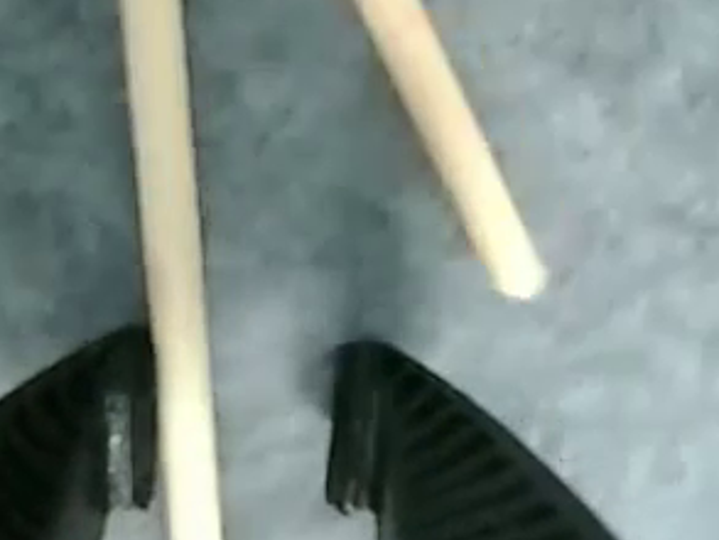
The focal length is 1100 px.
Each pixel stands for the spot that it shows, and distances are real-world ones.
pixel column 268, row 28 distance from pixel column 487, row 96 - 2.6 cm
pixel column 67, row 435 distance from pixel column 204, row 357 - 2.6 cm
pixel column 712, row 150 distance from pixel column 467, row 408 - 4.4 cm
